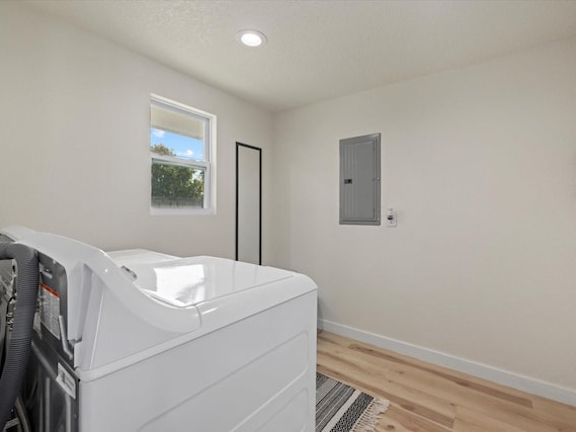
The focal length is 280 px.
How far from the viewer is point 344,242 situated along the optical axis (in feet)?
8.98

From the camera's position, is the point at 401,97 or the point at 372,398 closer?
the point at 372,398

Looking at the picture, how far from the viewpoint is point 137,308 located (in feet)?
1.88

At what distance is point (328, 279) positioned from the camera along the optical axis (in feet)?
9.36

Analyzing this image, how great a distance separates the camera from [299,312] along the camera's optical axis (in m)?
0.97

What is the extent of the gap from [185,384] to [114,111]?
76.9 inches

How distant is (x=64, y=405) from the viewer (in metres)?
0.58

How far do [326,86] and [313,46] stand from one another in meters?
0.65

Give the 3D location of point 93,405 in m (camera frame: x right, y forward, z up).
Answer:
(-0.35, 0.52, -0.34)

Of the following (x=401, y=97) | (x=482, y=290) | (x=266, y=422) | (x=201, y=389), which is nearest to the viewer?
(x=201, y=389)

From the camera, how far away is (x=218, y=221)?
2.66m

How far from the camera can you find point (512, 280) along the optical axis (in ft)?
6.25

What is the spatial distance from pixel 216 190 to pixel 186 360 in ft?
6.88

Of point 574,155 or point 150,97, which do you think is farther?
point 150,97

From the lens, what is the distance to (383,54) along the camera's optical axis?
6.49 ft

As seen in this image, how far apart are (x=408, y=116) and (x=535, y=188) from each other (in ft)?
3.52

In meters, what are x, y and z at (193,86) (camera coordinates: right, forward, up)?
(-0.80, 2.42, 1.11)

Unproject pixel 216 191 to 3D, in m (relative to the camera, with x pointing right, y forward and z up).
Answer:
(-0.66, 2.63, 0.23)

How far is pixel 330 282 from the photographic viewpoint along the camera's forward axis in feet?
9.31

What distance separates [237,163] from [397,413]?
2.40 m

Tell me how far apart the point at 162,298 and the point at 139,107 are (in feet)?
6.10

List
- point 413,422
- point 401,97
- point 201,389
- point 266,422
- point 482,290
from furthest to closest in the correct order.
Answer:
point 401,97, point 482,290, point 413,422, point 266,422, point 201,389

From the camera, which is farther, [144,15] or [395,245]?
[395,245]
